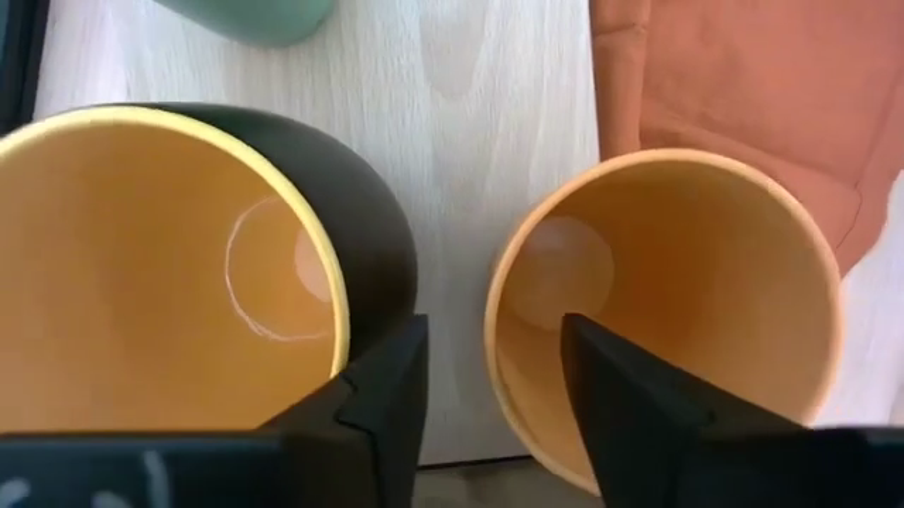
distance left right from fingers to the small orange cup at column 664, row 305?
right by 6.1 cm
